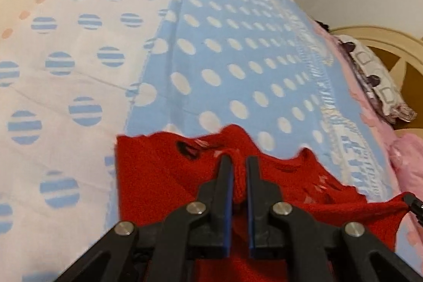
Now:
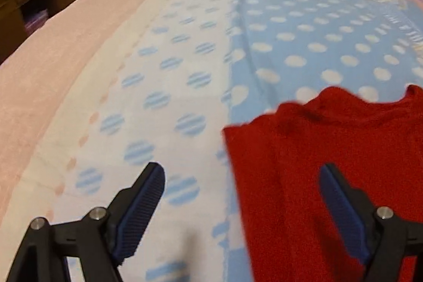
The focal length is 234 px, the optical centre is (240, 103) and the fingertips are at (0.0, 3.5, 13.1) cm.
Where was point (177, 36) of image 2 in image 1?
out of view
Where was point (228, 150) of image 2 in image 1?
[118, 160]
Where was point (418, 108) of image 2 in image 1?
[305, 174]
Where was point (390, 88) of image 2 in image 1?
[285, 143]
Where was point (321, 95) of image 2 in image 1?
[225, 131]
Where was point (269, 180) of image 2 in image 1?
[153, 210]
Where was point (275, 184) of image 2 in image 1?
[158, 217]
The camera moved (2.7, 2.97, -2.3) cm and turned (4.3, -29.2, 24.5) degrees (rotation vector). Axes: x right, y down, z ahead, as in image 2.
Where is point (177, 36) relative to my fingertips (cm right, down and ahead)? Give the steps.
Same point in image 1: out of view, so can't triangulate
Estimated depth ≈ 33.0 cm
Right of the camera ≈ -9.3 cm
Down from the camera ≈ -10.1 cm
Offset = (right, down, depth) − fingertips = (-9.3, -10.1, 33.0) − (0.0, 3.5, 13.1) = (-9.3, -13.6, 19.9) cm
Between the fingers? no
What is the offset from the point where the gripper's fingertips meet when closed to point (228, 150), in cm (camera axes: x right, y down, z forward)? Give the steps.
Same point in image 1: (118, 160)
Lens distortion: too large to triangulate
Estimated depth ≈ 17.6 cm
Right of the camera = (x − centre x) × depth / focal length = (228 − 240) × 17.6 / 234 = -0.9 cm
Down from the camera = (y − centre y) × depth / focal length = (150 − 103) × 17.6 / 234 = 3.5 cm
Offset = (right, down, depth) − fingertips = (-0.9, 3.5, 17.6) − (0.0, 3.5, 13.1) = (-0.9, 0.0, 4.5) cm
Between the fingers? no
